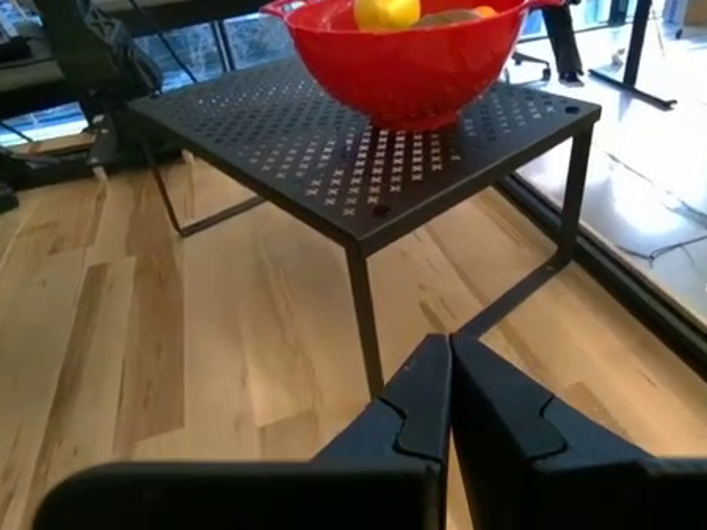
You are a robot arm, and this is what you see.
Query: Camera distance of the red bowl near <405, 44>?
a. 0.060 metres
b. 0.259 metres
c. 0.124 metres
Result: b. 0.259 metres
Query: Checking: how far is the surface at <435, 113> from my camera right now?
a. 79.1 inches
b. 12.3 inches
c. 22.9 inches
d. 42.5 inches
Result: b. 12.3 inches
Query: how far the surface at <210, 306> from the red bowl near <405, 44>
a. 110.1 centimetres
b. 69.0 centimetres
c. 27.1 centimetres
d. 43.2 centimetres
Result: c. 27.1 centimetres
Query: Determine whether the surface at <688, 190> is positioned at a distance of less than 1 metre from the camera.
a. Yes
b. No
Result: b. No
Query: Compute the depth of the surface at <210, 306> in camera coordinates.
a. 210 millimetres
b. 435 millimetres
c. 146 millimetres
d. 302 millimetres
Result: b. 435 millimetres
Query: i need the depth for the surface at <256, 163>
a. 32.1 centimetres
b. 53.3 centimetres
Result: a. 32.1 centimetres
